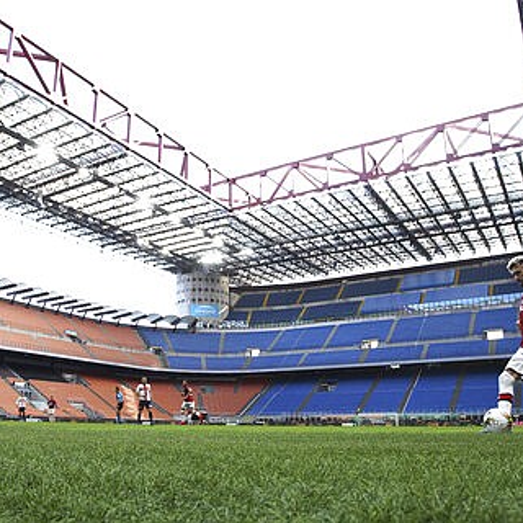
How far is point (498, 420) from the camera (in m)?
6.914
